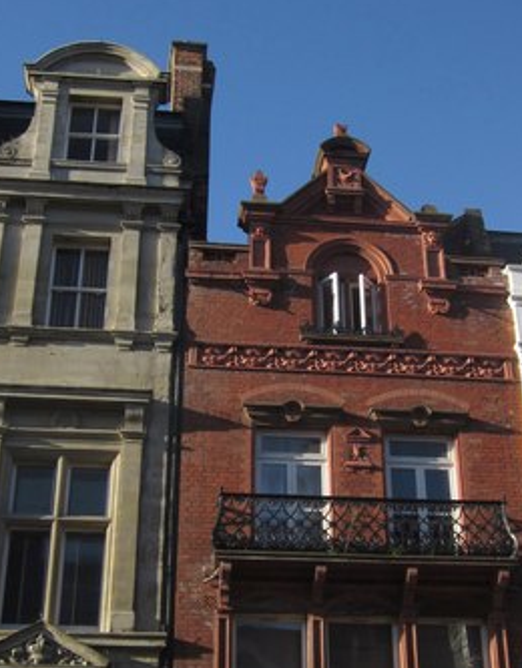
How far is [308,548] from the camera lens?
1674 cm

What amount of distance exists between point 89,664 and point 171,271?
7.45 m

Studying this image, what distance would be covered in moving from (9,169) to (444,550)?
34.7 ft

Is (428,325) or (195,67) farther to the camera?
(195,67)

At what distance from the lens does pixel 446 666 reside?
54.9ft

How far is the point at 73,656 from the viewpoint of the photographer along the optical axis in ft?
51.2

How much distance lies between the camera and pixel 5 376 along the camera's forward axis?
60.6ft

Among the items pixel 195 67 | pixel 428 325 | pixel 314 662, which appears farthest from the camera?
pixel 195 67

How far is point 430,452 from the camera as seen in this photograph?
18.9 metres

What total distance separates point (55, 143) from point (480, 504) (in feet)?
34.5

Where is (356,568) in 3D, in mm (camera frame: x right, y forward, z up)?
(1462, 16655, -3602)

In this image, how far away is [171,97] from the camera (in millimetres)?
23946

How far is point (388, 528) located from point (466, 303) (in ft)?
17.2

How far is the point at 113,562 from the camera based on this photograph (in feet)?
55.2

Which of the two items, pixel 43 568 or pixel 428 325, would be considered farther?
pixel 428 325

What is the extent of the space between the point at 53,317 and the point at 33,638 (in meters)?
6.07

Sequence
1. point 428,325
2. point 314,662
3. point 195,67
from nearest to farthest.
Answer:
point 314,662
point 428,325
point 195,67

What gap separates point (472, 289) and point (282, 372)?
4119 millimetres

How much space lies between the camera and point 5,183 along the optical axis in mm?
20433

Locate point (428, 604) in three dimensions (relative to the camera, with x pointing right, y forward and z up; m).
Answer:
(2.63, 16.97, -4.25)

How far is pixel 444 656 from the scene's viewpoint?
1682 cm

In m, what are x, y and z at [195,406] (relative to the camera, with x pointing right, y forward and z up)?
(-1.10, 18.66, -1.23)

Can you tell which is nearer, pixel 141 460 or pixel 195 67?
pixel 141 460
